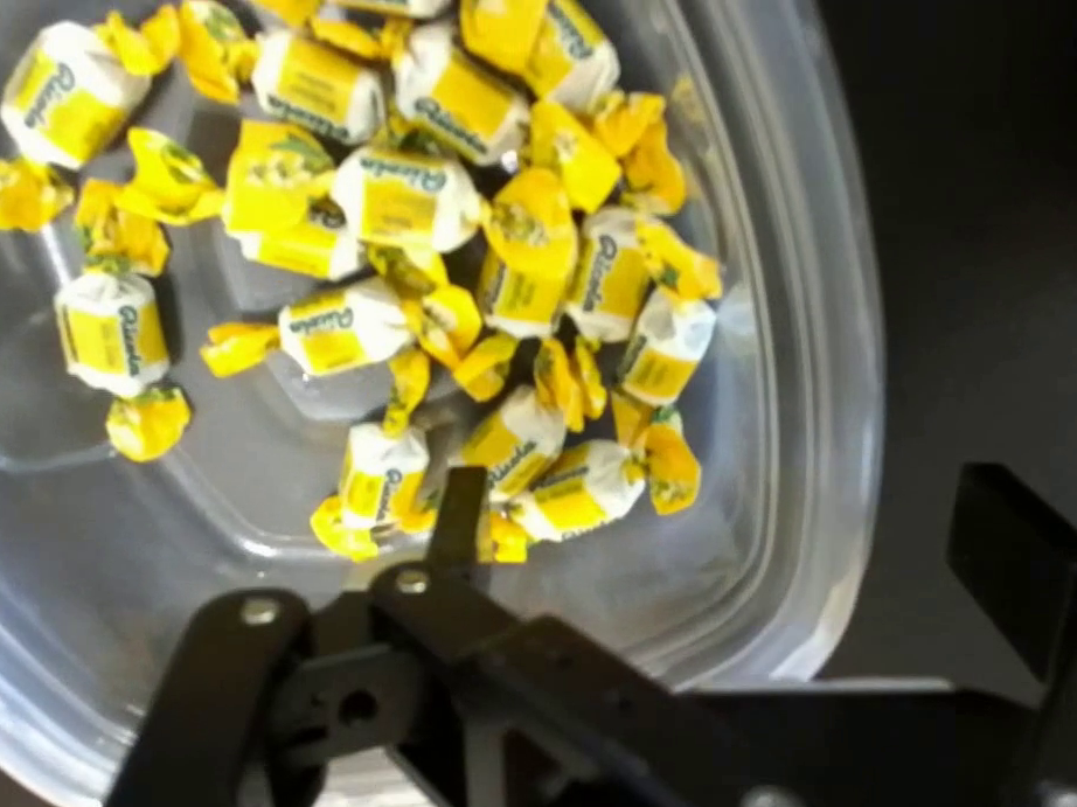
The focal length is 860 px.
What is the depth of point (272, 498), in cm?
19.4
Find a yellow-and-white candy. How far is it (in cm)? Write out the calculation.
Pixel: (113, 342)
Edges: (99, 272), (125, 398)
Apparent span = √((125 - 99)² + (398 - 272)²) = 129 px
True span ≈ 2.5 cm
Distance = focal length × true span / apparent span = 860 × 2.5 / 129 = 16.7 cm
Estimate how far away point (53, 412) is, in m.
0.173
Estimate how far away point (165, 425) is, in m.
0.181
